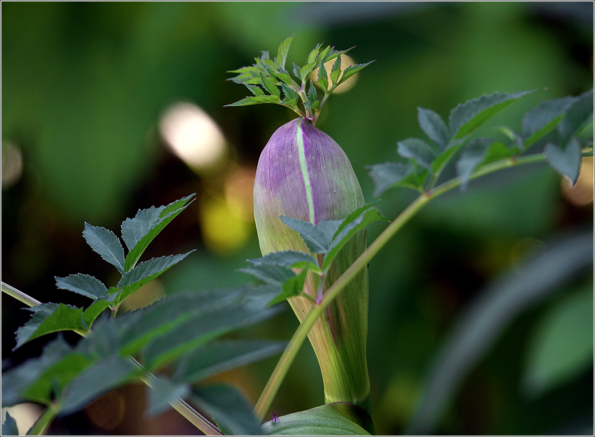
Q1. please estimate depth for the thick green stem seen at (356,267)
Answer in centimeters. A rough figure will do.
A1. 26 cm

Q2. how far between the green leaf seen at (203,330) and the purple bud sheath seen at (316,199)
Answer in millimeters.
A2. 97 mm

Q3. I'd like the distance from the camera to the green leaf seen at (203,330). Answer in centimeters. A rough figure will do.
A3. 23 cm

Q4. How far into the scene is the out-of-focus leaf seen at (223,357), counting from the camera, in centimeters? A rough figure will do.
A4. 23 cm

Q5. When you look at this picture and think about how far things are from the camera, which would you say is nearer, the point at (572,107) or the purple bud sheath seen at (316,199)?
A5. the point at (572,107)

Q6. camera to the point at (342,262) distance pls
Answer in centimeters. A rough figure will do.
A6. 31 cm

